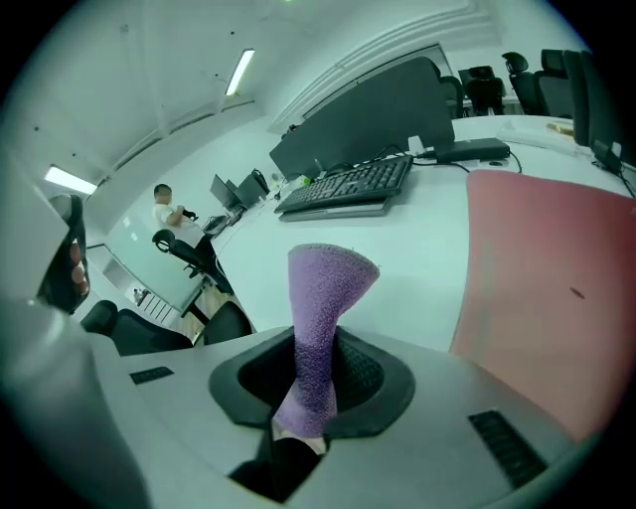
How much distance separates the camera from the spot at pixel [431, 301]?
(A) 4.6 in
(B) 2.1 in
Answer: A
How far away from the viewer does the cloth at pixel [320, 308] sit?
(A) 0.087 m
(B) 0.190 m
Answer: A
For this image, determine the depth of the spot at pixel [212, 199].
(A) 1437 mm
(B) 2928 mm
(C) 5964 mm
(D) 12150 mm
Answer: B
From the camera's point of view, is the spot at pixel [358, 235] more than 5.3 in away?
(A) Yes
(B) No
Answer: A
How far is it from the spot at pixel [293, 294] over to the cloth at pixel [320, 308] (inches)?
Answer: 0.8 in
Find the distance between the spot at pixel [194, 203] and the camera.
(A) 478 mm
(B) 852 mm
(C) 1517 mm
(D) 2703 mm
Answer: D
